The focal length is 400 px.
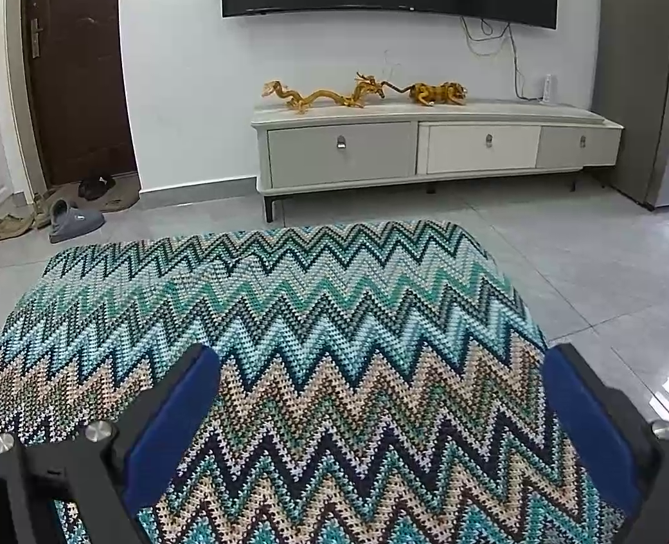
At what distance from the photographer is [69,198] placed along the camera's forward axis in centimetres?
190.1

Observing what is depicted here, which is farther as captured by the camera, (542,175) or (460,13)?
(542,175)

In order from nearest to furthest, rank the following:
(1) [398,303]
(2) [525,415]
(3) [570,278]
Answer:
1. (2) [525,415]
2. (1) [398,303]
3. (3) [570,278]

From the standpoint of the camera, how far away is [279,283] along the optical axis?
0.42m

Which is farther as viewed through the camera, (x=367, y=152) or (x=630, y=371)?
(x=367, y=152)

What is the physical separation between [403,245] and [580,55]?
6.685 feet

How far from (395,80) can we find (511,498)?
171.5 centimetres

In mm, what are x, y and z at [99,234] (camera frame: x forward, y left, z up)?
(1566, 1080, 141)

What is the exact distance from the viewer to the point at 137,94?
1.45m

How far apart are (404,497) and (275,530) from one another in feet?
0.28

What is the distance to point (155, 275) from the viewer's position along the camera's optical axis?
435 mm

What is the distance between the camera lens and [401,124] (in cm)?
143.7

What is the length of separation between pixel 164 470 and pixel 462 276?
37.7cm

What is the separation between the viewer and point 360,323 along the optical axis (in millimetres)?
360

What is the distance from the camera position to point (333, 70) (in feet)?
5.03

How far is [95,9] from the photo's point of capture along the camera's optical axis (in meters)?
1.60

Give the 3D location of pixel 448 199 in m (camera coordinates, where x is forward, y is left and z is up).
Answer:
(1.698, -0.509, 0.325)

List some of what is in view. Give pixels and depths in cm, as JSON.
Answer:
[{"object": "zigzag cloth", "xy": [272, 314], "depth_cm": 37.6}]
